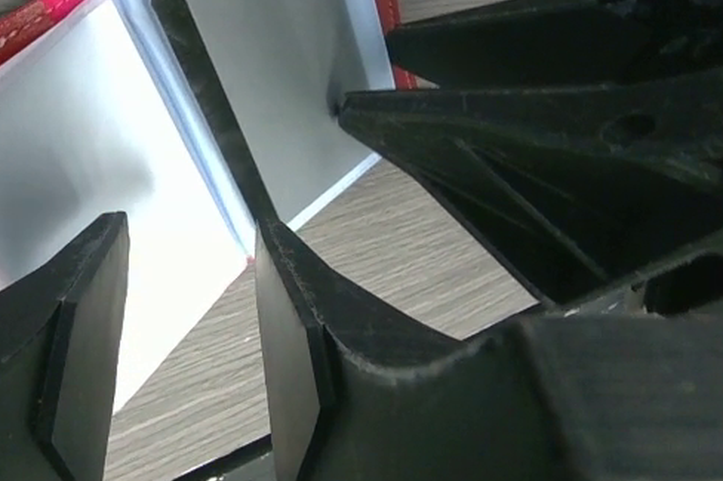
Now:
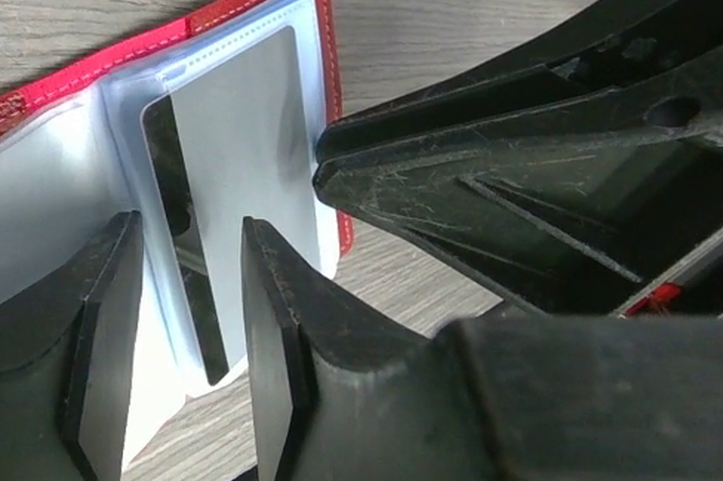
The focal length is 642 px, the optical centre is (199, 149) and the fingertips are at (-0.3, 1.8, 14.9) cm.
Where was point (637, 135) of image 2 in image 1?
[585, 145]
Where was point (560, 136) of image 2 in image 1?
[522, 126]
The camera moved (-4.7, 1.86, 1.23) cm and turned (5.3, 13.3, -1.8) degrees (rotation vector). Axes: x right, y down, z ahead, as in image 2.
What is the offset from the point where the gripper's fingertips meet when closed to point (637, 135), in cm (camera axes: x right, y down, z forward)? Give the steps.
In image 1: (585, 145)
Lens distortion: small
Without the rotation = (585, 145) rotated by (-5.3, -13.3, 1.8) degrees = (404, 211)
Parallax in x = 404 - 637 = -233 px
Pixels from centre = 404 - 199 = 205 px
Depth = (focal length · move right - pixels from centre · move ahead) / parallax = (642 · (-4.7) - 205 · 1.23) / (-233) = (-3017.4 - 252.15) / (-233) = -3269.55 / (-233) = 14.0 cm
Right of the camera = (x - centre x) · depth / focal length = (637 - 199) · 14.0 / 642 = 9.6 cm
Down from the camera = (y - centre y) · depth / focal length = (135 - 149) · 14.0 / 642 = -0.3 cm
Offset = (right, down, depth) - fingertips = (9.6, -0.3, 14.0) - (-0.3, 1.8, 14.9) = (9.9, -2.1, -0.9) cm
Between the fingers? no
